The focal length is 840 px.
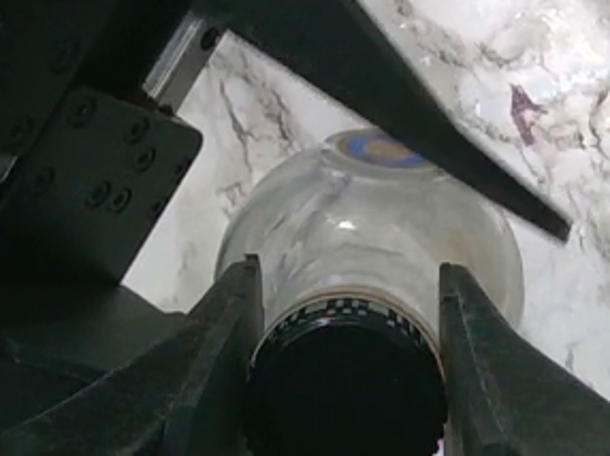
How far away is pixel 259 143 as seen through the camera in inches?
15.69

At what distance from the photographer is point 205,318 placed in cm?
11.9

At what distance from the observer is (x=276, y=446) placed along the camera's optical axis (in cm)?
11.8

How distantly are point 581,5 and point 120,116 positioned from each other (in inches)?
10.20

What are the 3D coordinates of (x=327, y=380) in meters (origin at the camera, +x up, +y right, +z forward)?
(-0.021, 0.003, 0.115)

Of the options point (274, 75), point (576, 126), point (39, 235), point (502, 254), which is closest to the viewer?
point (39, 235)

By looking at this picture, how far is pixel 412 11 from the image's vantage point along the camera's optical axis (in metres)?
0.379

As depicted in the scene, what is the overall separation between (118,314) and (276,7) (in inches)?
2.75

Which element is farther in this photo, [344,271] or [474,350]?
[344,271]

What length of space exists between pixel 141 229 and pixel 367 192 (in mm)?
51

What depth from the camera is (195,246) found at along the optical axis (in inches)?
15.95

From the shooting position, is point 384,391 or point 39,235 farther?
point 39,235

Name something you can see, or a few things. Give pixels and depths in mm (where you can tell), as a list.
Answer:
- black cap (344, 408): 116 mm
- clear glass wine bottle (376, 216)

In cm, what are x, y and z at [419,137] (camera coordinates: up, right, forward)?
(1.5, 1.9, 14.0)

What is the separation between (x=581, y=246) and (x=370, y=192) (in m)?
0.184

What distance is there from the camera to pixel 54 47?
0.137 metres

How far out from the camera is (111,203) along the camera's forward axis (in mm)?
176

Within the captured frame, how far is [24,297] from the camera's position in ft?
0.512
